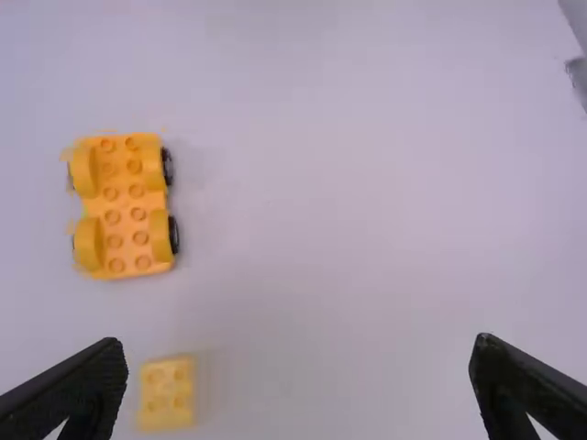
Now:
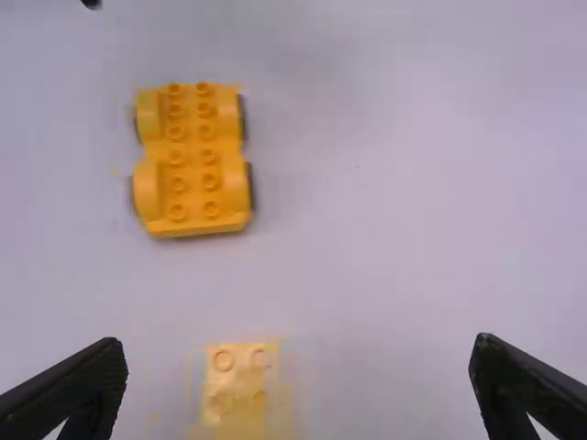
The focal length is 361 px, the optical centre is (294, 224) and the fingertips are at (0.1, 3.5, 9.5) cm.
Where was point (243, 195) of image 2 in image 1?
[167, 248]
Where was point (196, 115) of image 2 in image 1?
[126, 173]
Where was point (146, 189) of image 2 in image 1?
[86, 247]
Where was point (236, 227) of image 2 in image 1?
[163, 271]
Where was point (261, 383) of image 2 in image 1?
[184, 392]
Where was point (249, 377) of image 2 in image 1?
[176, 387]
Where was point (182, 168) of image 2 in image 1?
[116, 225]
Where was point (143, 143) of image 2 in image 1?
[81, 199]
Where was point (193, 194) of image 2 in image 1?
[127, 248]
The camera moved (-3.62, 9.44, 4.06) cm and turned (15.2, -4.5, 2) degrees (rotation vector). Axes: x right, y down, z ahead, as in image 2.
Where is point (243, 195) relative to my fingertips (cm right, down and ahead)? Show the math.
Same point in image 1: (167, 248)
Lens distortion: small
Without the rotation = (167, 248) rotated by (-15.2, 4.5, -2) degrees = (195, 351)
Disparity in y = 351 − 195 = 156 px
Pixels from centre = 351 − 224 = 127 px
Depth = (focal length × move down − pixels from centre × move ahead) ÷ disparity = (361 × 9.44 − 127 × 4.06) ÷ 156 = (3407.84 − 515.62) ÷ 156 = 2892.22 ÷ 156 = 18.5 cm
Right of the camera = (x − centre x) × depth ÷ focal length = (243 − 294) × 18.5 ÷ 361 = -2.6 cm
Down from the camera = (y − centre y) × depth ÷ focal length = (195 − 224) × 18.5 ÷ 361 = -1.5 cm
Offset = (right, down, depth) − fingertips = (-2.6, -1.5, 18.5) − (0.1, 3.5, 9.5) = (-2.7, -5.0, 9.0) cm
Between the fingers? no
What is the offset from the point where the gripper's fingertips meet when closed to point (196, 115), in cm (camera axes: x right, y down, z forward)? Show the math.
Same point in image 1: (126, 173)
Lens distortion: small
Without the rotation = (126, 173) rotated by (-15.2, 4.5, -2) degrees = (159, 275)
Disparity in y = 275 − 115 = 160 px
Pixels from centre = 275 − 224 = 51 px
Depth = (focal length × move down − pixels from centre × move ahead) ÷ disparity = (361 × 9.44 − 51 × 4.06) ÷ 160 = (3407.84 − 207.06) ÷ 160 = 3200.78 ÷ 160 = 20.0 cm
Right of the camera = (x − centre x) × depth ÷ focal length = (196 − 294) × 20.0 ÷ 361 = -5.4 cm
Down from the camera = (y − centre y) × depth ÷ focal length = (115 − 224) × 20.0 ÷ 361 = -6.0 cm
Offset = (right, down, depth) − fingertips = (-5.4, -6.0, 20.0) − (0.1, 3.5, 9.5) = (-5.5, -9.5, 10.5) cm
Between the fingers? no
